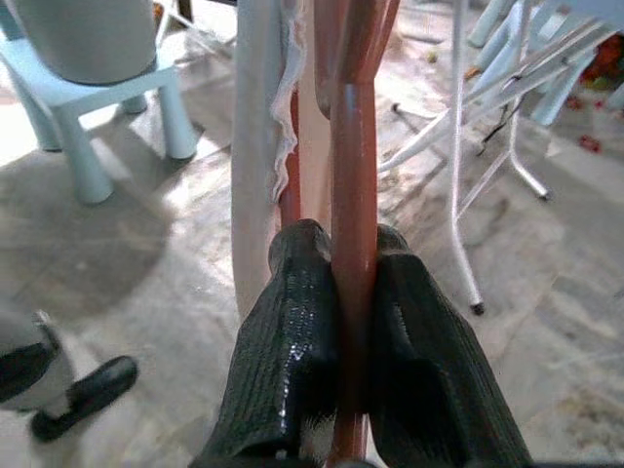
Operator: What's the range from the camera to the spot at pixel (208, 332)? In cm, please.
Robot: 82.9 centimeters or so.
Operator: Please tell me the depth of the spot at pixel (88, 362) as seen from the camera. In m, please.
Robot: Somewhere near 0.767 meters.
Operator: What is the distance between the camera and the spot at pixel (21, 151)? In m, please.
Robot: I'd say 1.019 meters.
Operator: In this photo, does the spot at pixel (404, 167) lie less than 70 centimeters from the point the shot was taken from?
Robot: Nope
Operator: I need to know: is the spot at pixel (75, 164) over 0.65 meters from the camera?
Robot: Yep
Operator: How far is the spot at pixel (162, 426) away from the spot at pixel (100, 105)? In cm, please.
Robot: About 65.9 centimeters apart.
